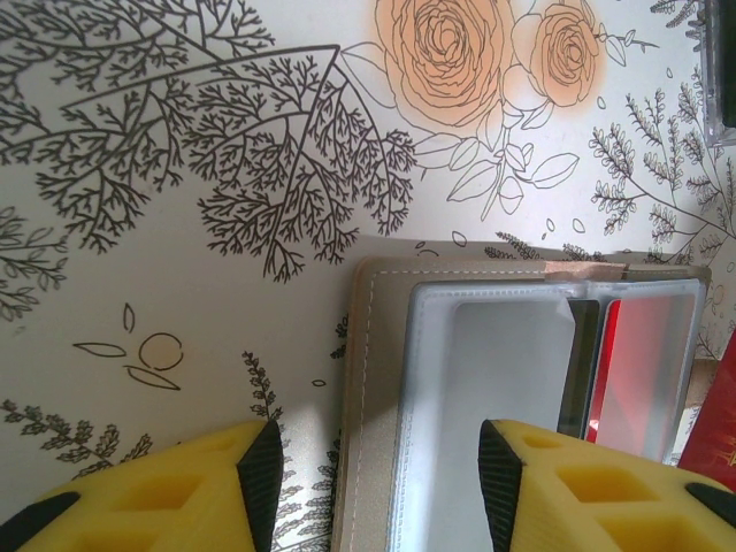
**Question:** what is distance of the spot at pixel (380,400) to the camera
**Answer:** 10.0cm.

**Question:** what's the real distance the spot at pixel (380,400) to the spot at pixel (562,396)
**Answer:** Looks like 6.3cm.

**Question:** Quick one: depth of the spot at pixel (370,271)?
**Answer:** Somewhere near 9.5cm.

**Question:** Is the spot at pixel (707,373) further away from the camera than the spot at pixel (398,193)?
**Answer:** yes

